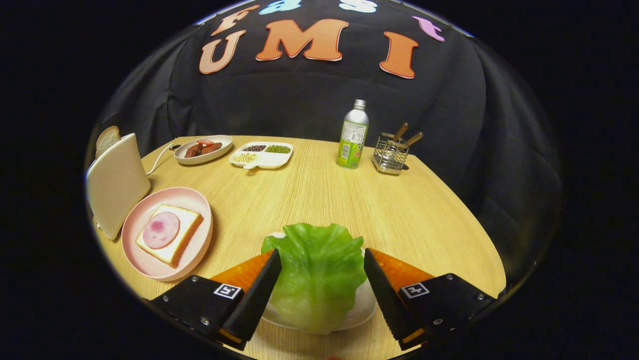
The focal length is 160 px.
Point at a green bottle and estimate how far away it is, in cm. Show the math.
Pixel: (353, 135)
Opposite edges: (341, 131), (366, 136)
Span in pixels = √((366 − 341)² + (136 − 131)²) = 25 px
True span ≈ 6.2 cm
Depth = focal length × true span / span in pixels = 160 × 6.2 / 25 = 39.7 cm
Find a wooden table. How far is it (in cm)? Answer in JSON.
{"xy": [319, 200], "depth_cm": 30.7}
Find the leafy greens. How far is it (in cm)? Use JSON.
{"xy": [319, 270], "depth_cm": 15.8}
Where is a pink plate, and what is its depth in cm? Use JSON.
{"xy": [194, 200], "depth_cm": 22.7}
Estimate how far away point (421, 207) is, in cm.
31.3
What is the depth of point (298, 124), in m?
0.67
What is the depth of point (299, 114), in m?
0.64
